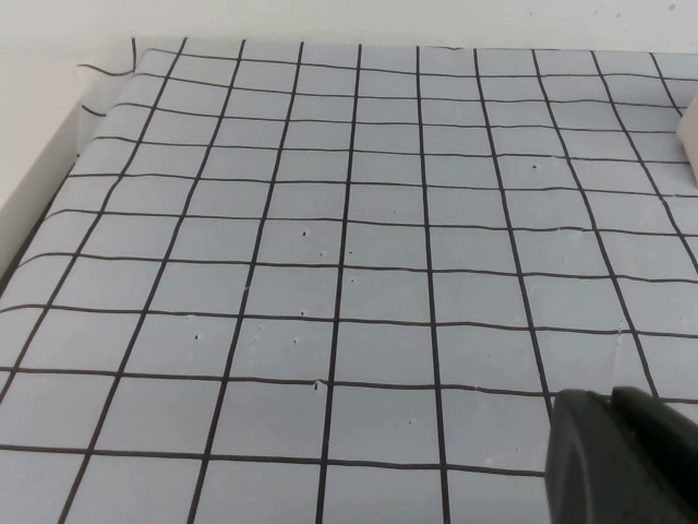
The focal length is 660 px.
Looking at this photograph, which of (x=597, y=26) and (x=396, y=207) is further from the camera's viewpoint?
(x=597, y=26)

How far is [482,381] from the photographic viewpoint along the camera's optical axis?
39.2cm

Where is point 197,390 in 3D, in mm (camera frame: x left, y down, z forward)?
(84, 65, 381)

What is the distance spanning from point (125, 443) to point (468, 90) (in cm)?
47.5

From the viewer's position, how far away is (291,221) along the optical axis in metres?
0.495

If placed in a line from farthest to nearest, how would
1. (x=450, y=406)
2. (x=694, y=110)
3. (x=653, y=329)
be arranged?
1. (x=694, y=110)
2. (x=653, y=329)
3. (x=450, y=406)

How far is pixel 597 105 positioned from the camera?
2.123ft

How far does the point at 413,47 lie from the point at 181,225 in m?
0.374

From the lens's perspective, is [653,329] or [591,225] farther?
[591,225]

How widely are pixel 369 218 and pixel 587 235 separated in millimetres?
163

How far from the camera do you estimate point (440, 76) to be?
0.677 metres

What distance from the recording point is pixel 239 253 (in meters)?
0.467

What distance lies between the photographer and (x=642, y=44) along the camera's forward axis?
2.377 ft

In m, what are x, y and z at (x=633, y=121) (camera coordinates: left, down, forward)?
(-0.270, -0.146, 0.627)

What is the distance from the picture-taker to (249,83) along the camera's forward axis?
2.133 feet

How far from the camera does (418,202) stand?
518 millimetres

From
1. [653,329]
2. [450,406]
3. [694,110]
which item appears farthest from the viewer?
[694,110]

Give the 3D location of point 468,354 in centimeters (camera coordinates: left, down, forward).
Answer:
(-7.5, 4.7, 40.6)

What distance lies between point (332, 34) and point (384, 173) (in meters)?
0.254

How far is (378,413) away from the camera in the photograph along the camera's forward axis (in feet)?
1.220

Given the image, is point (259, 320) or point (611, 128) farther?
point (611, 128)

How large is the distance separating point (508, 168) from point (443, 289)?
0.540 feet

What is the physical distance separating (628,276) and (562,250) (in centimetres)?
4.8
